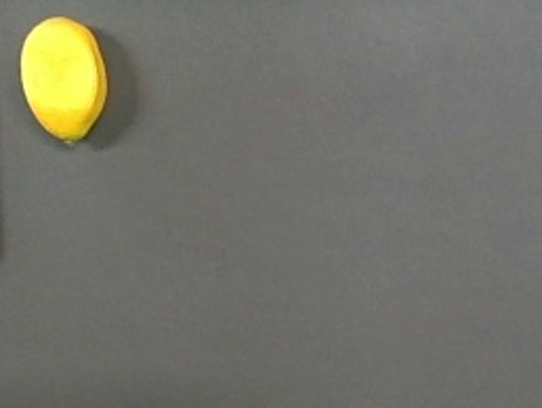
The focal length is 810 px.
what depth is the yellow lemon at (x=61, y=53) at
56.0 cm

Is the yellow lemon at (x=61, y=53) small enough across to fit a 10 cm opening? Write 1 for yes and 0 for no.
1

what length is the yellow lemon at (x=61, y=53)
8.4 cm

